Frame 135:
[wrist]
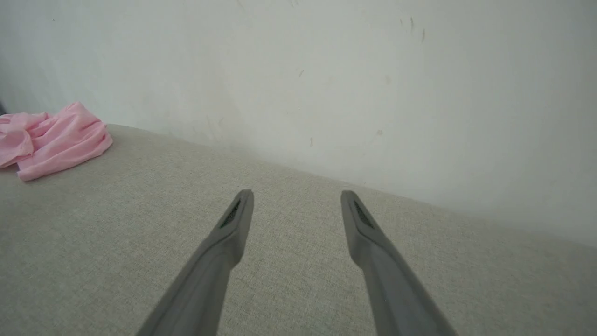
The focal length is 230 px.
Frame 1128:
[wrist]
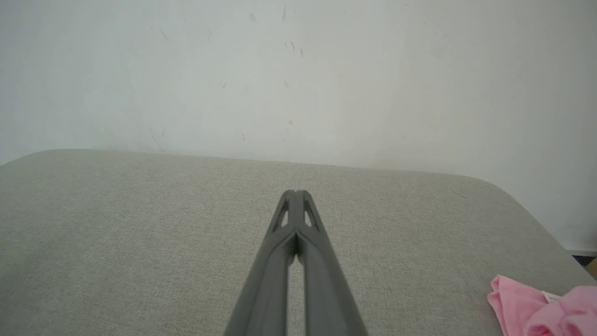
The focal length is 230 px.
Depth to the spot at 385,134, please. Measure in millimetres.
536 mm, roughly.
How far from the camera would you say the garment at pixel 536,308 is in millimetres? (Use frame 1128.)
Close to 205 mm.
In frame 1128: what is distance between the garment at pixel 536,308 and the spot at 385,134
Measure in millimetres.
About 394 mm, straight-line.
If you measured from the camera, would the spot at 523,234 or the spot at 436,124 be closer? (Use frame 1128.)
The spot at 523,234 is the nearer one.
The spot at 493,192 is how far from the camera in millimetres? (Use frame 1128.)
I'd estimate 411 mm.
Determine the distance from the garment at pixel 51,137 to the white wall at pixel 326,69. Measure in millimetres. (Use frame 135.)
About 447 mm, straight-line.
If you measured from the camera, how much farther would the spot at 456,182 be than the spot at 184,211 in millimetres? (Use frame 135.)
135 mm, approximately.
